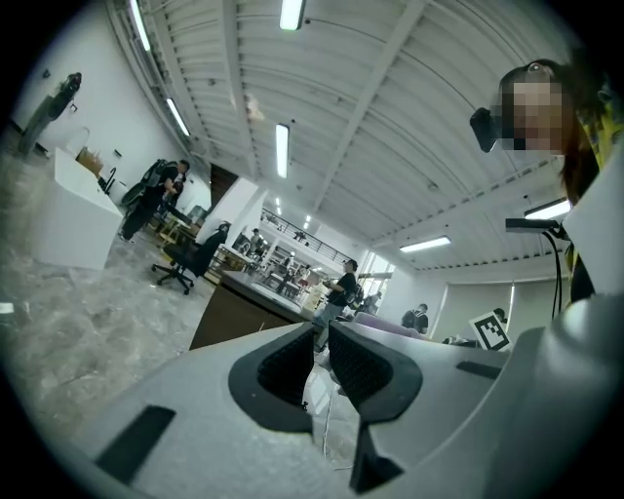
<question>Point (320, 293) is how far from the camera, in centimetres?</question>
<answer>Point (320, 293) sits about 131.1 centimetres away.</answer>
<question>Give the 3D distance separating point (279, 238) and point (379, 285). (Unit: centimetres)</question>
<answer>About 342.1 centimetres.</answer>
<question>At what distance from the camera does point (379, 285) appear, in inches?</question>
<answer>Somewhere near 175.2 inches.</answer>
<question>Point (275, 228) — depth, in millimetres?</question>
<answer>That's 4104 millimetres.</answer>
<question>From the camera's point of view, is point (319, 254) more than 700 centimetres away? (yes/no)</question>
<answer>No</answer>
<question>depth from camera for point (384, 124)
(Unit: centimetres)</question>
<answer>I'd estimate 134.4 centimetres.</answer>
